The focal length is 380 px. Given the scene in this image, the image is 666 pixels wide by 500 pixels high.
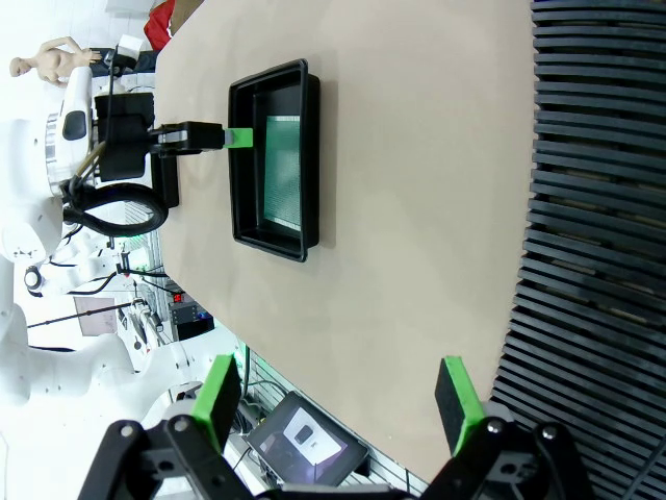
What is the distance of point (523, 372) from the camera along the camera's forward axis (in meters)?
0.19

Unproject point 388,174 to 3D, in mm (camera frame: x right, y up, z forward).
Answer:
(44, 68, 287)

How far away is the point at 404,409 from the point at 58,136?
1.314ft

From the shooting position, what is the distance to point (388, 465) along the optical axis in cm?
55.4

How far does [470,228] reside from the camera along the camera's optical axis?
23.8 cm

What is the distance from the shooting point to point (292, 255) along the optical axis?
1.200ft

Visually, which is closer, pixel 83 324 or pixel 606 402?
pixel 606 402

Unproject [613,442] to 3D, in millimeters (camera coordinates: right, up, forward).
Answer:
(157, -102, 148)

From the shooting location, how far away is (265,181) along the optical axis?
0.43 meters

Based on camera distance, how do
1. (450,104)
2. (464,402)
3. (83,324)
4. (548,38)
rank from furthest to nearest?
(83,324) → (450,104) → (548,38) → (464,402)

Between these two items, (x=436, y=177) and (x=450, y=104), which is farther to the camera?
(x=436, y=177)

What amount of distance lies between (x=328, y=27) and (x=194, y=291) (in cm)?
60.1

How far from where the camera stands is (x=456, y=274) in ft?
0.83

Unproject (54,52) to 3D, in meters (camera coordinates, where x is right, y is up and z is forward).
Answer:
(-2.157, 1.604, 1.957)

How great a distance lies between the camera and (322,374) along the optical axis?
0.41 m

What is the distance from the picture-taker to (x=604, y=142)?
0.14m

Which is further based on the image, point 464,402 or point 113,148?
point 113,148

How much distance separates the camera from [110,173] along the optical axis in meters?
0.32

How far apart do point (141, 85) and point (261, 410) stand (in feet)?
10.61

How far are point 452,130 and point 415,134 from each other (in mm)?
32

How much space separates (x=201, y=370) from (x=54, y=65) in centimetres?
278.4

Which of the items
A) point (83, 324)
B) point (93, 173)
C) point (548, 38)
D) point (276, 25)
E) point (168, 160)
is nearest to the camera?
point (548, 38)

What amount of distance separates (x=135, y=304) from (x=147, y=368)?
1.72 metres
